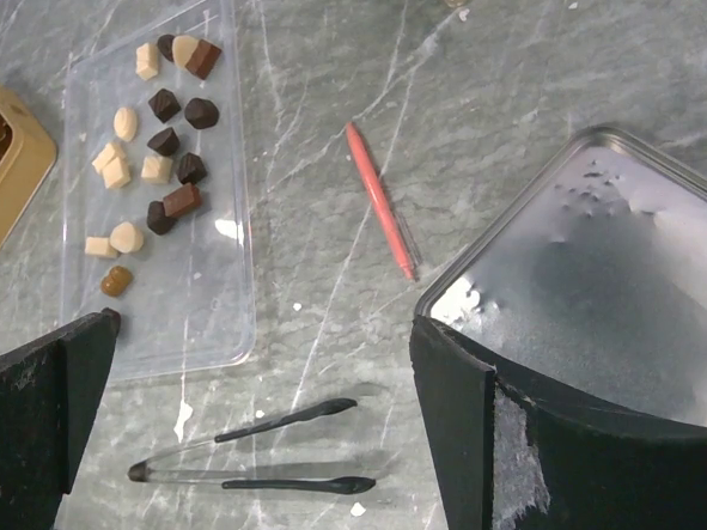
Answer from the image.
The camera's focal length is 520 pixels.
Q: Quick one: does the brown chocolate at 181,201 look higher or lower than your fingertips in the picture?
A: Higher.
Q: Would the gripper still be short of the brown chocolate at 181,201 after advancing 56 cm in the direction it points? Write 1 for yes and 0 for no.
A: 0
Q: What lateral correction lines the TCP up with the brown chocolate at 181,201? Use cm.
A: Left by 9.0 cm.
